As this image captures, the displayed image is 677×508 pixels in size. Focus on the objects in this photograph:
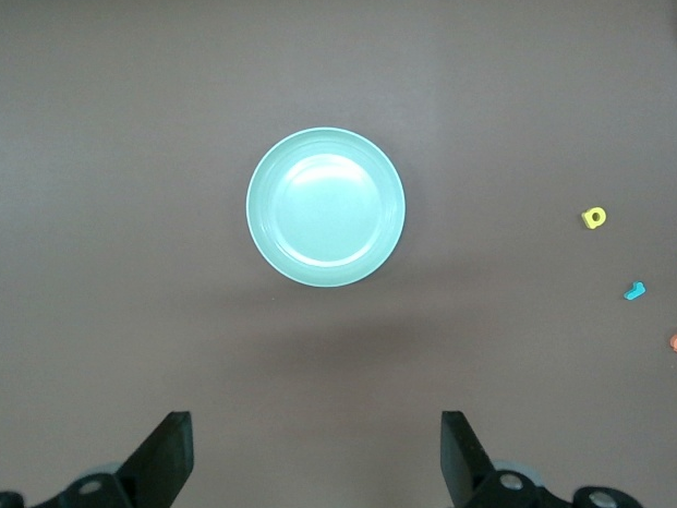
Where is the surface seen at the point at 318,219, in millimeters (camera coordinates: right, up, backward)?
(-25, 44, -547)

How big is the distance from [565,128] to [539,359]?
0.31 m

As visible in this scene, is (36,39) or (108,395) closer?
(36,39)

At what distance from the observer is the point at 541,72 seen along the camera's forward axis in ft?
1.72

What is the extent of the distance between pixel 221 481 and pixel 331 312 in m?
0.30

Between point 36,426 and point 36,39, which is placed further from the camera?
point 36,426

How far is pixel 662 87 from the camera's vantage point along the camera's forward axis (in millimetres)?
522

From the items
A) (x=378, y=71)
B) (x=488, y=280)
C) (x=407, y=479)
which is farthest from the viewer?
(x=407, y=479)

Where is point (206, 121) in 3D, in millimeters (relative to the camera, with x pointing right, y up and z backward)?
(-167, 168, -540)

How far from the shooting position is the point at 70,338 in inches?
22.97

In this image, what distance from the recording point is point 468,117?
0.53 metres

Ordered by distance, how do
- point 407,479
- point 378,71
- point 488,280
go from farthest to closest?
point 407,479
point 488,280
point 378,71

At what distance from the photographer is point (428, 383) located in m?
0.58

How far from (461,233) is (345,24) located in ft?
0.98

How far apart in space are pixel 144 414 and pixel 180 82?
0.46 metres

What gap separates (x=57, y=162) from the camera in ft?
1.81

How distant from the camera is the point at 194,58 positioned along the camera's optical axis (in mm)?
529

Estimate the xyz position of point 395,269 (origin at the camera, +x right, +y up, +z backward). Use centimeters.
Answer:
(7.5, -2.1, -56.1)

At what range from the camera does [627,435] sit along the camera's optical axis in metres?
0.59

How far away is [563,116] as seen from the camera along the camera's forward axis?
20.85 inches

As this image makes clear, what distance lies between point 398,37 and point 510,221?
0.894ft

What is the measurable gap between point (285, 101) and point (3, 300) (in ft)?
1.53

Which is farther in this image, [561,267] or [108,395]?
[108,395]
